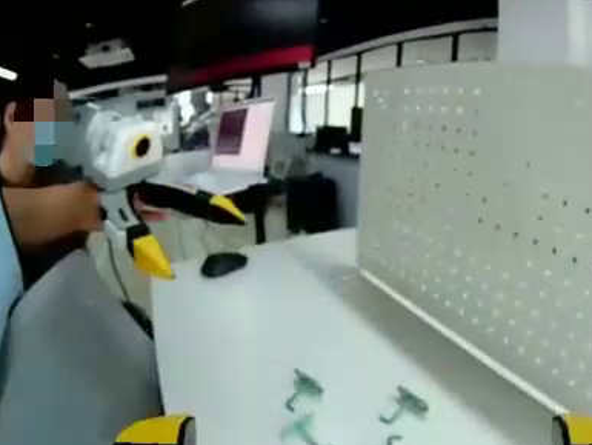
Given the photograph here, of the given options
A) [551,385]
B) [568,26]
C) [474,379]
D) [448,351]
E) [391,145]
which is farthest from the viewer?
[568,26]

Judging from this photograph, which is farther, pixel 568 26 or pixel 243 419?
pixel 568 26

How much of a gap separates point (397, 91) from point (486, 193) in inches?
8.55

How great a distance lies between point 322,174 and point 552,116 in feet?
8.748

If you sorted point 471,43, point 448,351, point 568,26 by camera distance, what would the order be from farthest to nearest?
point 471,43 → point 568,26 → point 448,351

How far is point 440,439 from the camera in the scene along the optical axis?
0.800 feet

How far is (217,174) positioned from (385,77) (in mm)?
648

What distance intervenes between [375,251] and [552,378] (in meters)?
0.358

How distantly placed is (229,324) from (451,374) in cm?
32.0

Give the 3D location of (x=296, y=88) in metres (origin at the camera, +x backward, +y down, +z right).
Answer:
(-5.574, -2.418, -0.101)

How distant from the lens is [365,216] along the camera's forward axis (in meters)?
0.571

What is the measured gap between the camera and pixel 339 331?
0.437 m

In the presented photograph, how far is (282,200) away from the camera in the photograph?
3411mm

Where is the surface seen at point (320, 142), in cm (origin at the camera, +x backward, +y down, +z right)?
(-302.4, -75.8, 20.9)

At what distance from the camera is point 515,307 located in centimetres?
29.6

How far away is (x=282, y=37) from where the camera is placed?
2.427 feet

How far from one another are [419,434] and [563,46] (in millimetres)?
2783

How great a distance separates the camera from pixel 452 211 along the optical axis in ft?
1.240

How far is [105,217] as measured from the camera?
0.987ft

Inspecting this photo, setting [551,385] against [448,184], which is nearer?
[551,385]

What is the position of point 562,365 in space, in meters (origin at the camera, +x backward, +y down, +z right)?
(-0.234, 0.148, 0.277)

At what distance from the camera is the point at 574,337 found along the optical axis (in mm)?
223

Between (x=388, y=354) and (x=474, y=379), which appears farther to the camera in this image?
(x=388, y=354)
